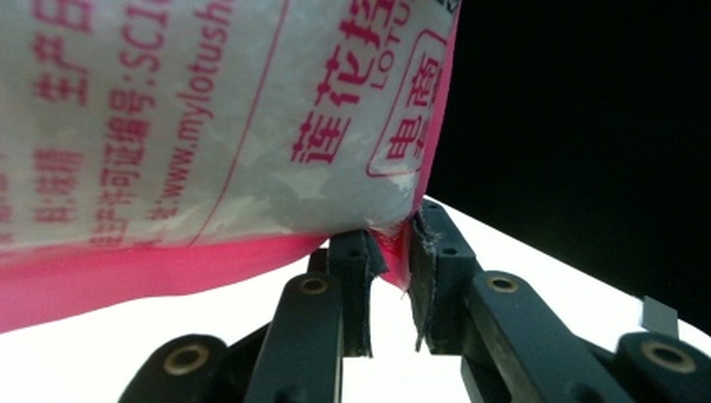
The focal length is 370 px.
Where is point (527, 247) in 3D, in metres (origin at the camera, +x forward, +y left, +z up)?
(0.308, -0.146, -0.039)

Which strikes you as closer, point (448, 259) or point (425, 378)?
point (448, 259)

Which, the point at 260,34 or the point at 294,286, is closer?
the point at 260,34

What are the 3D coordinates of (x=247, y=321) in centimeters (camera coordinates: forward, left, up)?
(18.7, 5.6, -6.2)

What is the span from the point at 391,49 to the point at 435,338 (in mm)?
60

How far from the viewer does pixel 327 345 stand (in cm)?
5.6

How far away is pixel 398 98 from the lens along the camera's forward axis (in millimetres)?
69

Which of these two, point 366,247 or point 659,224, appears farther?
point 659,224

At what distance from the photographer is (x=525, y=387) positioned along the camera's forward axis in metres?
0.051

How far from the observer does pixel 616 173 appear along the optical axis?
295mm

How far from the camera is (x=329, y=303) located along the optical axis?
0.215 feet

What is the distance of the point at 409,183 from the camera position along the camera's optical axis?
0.276ft

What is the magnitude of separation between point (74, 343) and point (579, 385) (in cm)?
19.3

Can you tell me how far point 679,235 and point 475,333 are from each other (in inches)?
12.51

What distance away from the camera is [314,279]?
0.073 meters

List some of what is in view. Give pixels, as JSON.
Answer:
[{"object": "bag", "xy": [210, 143]}]

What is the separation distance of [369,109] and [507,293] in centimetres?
4.3

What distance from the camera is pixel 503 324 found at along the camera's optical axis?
6.0 centimetres
